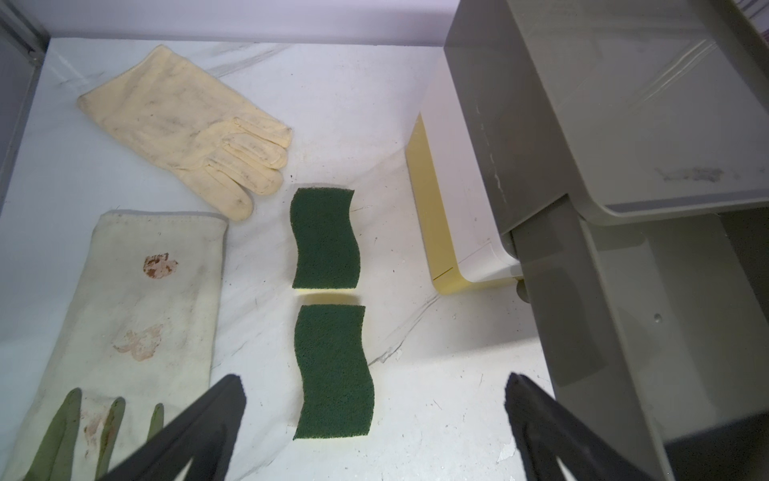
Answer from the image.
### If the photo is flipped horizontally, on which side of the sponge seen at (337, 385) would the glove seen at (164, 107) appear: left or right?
right

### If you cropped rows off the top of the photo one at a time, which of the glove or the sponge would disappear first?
the glove

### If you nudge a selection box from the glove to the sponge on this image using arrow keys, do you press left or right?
right

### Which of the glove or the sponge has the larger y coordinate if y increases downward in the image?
the sponge

